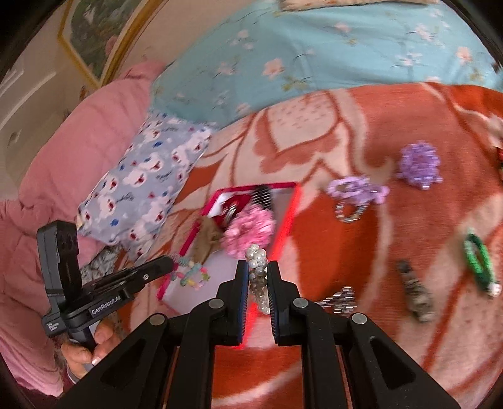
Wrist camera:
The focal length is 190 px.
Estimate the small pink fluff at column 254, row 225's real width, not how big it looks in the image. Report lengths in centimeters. The small pink fluff at column 254, row 225: about 9.4 cm.
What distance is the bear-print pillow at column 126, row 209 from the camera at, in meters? I'd estimate 0.477 m.
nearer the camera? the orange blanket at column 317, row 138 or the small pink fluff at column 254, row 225 The small pink fluff is in front.
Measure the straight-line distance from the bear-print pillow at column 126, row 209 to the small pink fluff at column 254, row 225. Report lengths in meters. About 0.419 m, straight-line.
